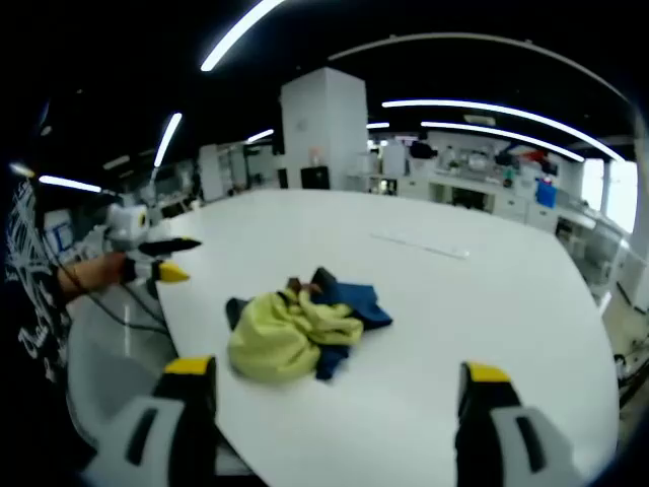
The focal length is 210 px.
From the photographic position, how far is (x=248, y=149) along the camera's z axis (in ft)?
17.279

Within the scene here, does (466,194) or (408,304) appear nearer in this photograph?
(408,304)

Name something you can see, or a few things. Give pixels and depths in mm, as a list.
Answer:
- garment [294,335]: 240 mm

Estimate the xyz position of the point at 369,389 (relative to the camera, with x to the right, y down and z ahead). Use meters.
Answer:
(0.041, 0.144, 0.211)

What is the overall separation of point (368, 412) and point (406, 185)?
2.509 metres

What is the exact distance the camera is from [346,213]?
88.8 cm

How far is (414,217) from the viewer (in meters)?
0.799

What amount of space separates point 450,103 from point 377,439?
5286 millimetres

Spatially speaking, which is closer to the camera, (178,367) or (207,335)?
(178,367)

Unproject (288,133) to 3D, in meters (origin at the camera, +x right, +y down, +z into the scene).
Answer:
(-0.720, -2.069, 2.906)

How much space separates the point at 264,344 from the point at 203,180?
6.320 m

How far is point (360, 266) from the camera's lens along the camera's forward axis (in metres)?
0.473

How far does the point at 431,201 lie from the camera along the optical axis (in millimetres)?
2350

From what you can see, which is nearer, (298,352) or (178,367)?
(178,367)

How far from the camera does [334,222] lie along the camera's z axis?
0.775 m

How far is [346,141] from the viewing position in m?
2.794

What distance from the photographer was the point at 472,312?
11.87 inches

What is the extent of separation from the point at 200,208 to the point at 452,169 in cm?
480.7
